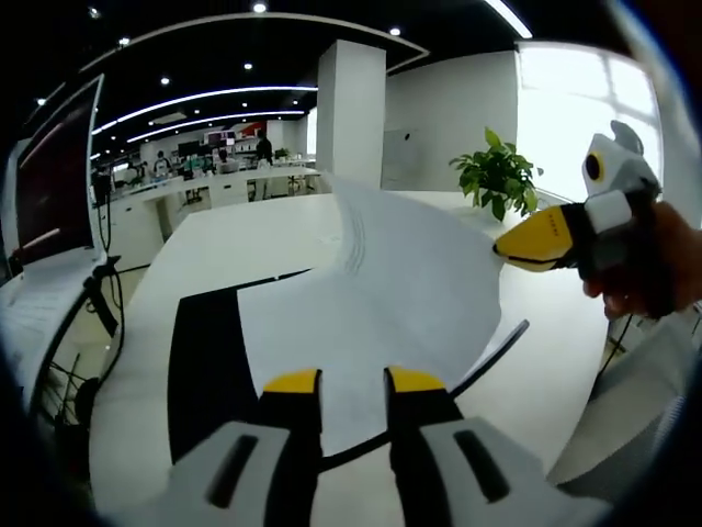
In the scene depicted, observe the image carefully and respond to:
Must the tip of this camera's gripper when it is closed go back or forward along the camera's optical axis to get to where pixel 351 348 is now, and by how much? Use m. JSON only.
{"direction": "forward", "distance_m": 0.138}

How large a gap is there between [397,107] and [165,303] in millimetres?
4009

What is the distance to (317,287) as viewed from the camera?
1.198 ft

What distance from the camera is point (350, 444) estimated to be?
15.3 cm

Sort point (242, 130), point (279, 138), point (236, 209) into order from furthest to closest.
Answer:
point (279, 138)
point (242, 130)
point (236, 209)

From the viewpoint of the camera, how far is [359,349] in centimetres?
25.2

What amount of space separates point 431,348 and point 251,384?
0.204 m

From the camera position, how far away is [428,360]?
9.12 inches

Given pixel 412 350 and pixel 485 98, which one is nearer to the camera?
pixel 412 350

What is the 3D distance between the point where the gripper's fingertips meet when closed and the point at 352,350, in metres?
0.142

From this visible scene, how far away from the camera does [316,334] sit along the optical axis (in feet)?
0.902

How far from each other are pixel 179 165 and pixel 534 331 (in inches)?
245.92

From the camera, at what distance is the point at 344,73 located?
2.140 m

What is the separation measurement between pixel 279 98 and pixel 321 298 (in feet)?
22.503

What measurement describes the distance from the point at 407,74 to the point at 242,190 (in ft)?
10.448

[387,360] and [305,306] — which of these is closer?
[387,360]

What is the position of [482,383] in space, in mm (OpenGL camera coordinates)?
(145, -136, -206)

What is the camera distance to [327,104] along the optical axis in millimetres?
2473

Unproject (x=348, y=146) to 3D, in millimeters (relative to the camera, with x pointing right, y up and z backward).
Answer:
(-66, 1477, -2653)

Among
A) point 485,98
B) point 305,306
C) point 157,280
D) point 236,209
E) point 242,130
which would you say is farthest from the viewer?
point 242,130

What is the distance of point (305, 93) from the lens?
16.509 ft

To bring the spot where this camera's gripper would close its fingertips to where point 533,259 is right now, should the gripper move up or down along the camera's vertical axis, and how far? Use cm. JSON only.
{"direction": "up", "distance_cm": 6.1}

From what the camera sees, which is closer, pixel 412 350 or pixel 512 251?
pixel 512 251

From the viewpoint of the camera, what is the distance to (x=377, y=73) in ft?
7.514

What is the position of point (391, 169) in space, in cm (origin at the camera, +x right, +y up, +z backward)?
(61.6, 154.2, -353.7)

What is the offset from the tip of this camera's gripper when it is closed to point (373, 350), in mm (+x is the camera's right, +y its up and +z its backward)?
(19, -40, -134)

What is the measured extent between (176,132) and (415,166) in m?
6.655
